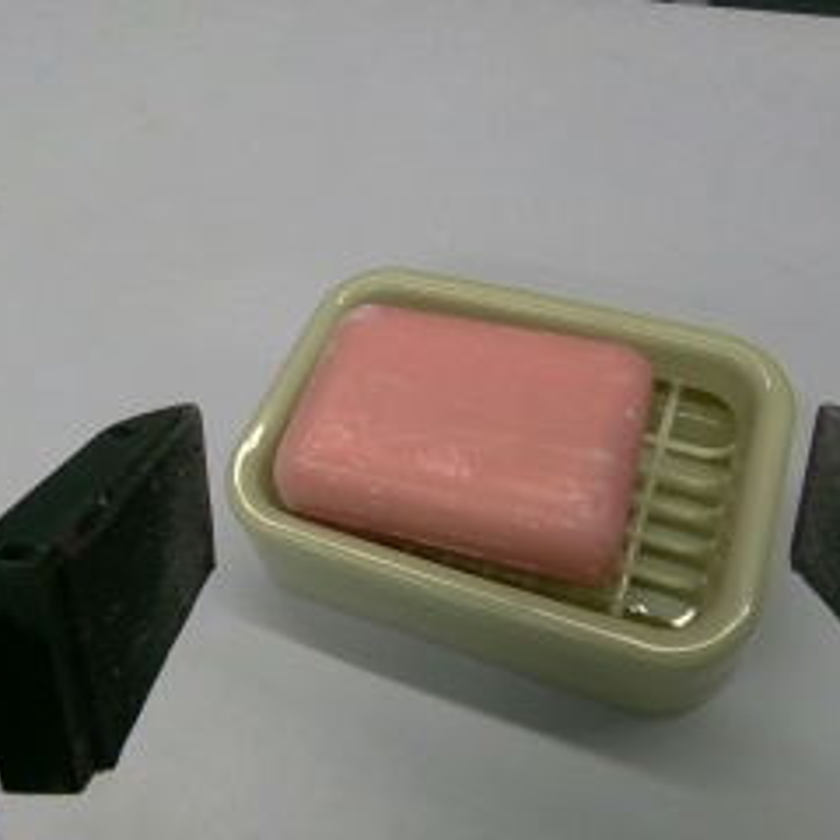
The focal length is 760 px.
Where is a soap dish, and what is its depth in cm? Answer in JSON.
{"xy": [635, 638], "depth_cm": 14.7}
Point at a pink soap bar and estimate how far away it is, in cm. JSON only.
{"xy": [463, 439], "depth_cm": 16.1}
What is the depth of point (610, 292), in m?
0.235
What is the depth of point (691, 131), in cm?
27.0
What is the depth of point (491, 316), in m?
0.198
